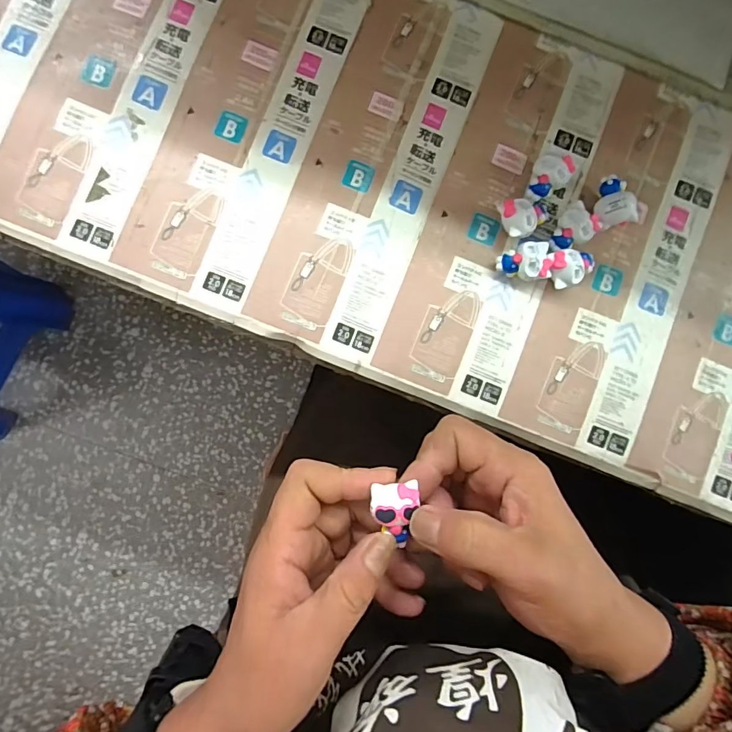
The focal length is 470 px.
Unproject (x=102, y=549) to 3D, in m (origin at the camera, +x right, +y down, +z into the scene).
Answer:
(-0.567, 0.395, 1.002)

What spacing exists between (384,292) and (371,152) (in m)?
0.10

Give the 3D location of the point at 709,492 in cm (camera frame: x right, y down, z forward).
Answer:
(24.1, 8.9, 32.7)

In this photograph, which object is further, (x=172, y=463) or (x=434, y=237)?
(x=172, y=463)

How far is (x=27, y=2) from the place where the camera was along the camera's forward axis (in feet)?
1.07

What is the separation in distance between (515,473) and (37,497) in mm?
1126

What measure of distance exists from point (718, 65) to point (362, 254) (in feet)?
0.94

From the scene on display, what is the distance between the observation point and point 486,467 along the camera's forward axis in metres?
0.24

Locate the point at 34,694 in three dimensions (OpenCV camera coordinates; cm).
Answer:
(-70.6, 70.0, 99.3)

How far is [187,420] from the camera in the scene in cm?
102.4

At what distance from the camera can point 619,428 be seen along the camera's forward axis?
32.6 cm

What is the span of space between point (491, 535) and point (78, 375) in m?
1.06

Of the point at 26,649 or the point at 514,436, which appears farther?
the point at 26,649

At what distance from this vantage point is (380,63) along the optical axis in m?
0.33

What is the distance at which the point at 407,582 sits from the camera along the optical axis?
256mm

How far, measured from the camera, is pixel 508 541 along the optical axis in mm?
210

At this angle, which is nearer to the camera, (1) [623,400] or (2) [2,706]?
(1) [623,400]

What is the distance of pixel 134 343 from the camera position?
1030mm

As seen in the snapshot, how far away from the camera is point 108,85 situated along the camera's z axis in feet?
1.05

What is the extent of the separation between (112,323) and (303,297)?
889mm

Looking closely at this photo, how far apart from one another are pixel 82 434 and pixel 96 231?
859mm
